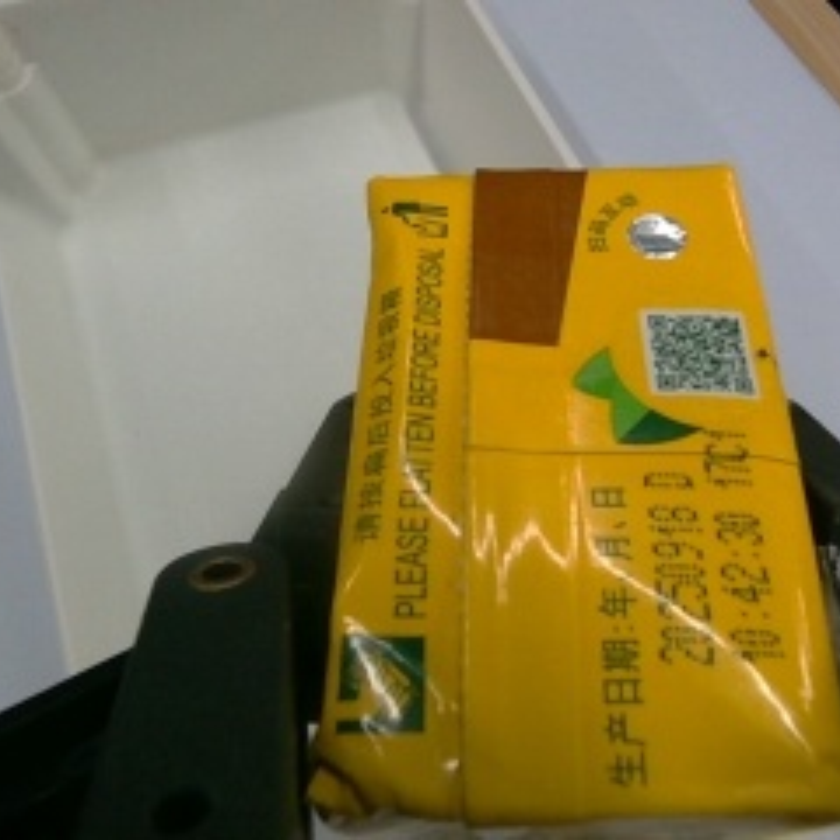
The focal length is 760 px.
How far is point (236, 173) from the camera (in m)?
0.349
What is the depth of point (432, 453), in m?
0.077
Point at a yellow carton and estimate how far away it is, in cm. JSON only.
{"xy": [582, 673], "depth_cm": 6.7}
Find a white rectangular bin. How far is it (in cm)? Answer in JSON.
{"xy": [180, 131], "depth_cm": 34.6}
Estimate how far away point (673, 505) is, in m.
0.073
